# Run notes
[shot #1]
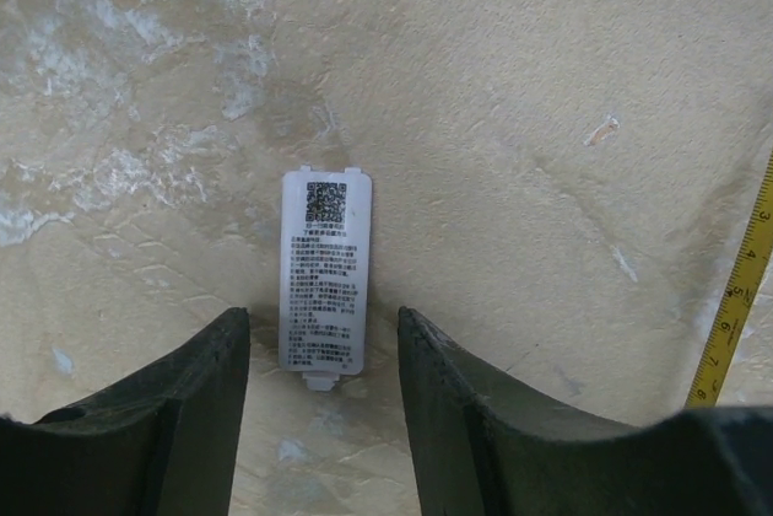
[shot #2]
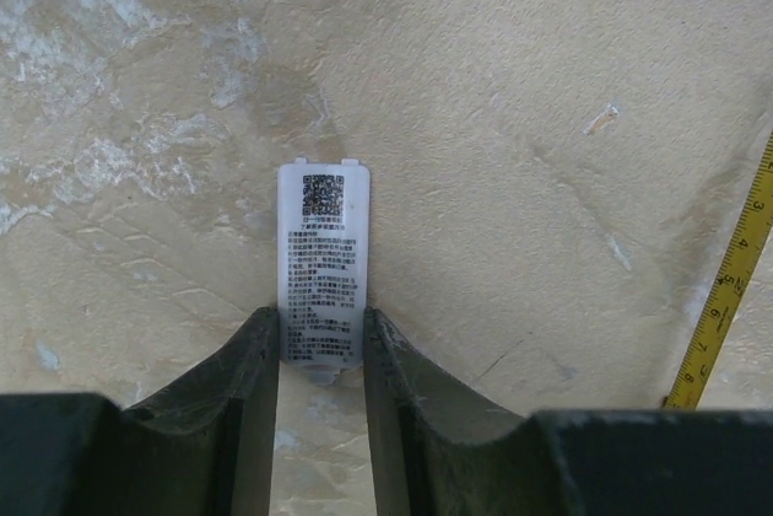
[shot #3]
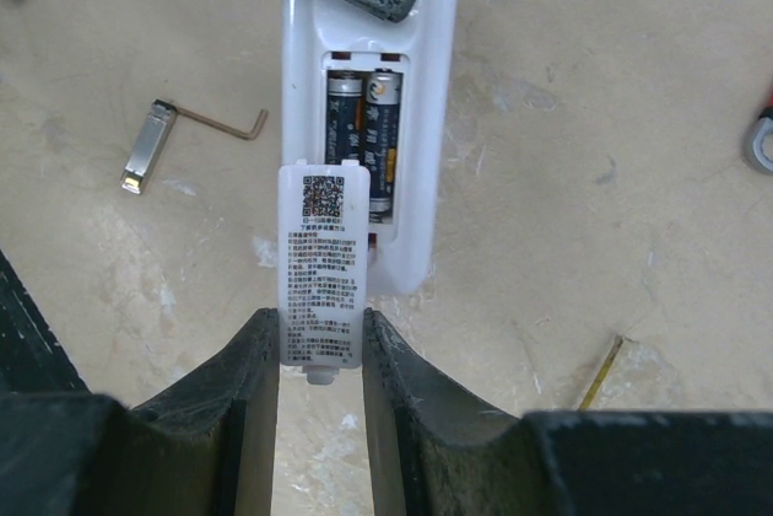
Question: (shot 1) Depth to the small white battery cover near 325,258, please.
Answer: about 5.8 inches

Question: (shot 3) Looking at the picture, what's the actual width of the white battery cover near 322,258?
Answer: about 0.9 inches

